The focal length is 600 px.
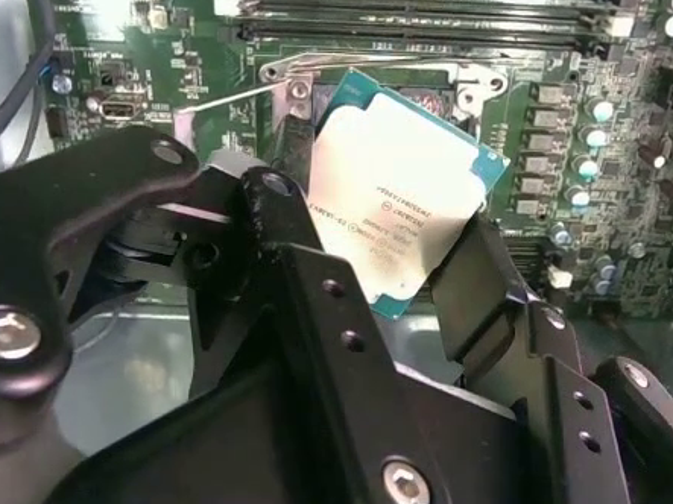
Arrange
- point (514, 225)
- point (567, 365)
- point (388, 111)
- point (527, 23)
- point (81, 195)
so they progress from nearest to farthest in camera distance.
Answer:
point (81, 195) → point (567, 365) → point (388, 111) → point (527, 23) → point (514, 225)

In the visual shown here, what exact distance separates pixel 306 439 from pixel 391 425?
0.01m

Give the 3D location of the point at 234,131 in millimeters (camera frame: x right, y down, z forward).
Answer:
(-45, -53, 262)

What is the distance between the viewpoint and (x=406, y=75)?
9.75 inches

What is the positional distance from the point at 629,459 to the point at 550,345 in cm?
2.3

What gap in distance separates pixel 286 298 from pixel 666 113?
0.24 m

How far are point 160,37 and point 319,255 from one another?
0.19 m

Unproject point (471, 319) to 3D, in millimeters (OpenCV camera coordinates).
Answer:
(30, 15, 132)

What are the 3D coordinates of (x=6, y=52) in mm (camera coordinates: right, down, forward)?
(-144, -87, 258)

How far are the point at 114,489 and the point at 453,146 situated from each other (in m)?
0.11

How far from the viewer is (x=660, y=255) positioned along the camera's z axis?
0.29 meters

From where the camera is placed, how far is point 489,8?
0.767 ft

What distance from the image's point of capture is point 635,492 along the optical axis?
0.10 m

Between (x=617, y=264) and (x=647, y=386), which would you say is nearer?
(x=647, y=386)

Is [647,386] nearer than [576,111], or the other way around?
[647,386]

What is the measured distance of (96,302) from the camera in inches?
3.74

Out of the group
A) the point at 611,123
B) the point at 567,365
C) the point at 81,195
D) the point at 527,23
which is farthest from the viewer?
the point at 611,123

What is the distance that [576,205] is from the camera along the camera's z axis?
27.9 cm

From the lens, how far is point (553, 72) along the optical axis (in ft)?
0.81

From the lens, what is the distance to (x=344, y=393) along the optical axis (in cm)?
7.0

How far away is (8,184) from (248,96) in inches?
7.25

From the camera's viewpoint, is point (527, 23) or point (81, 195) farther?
point (527, 23)

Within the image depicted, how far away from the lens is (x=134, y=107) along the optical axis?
246 millimetres
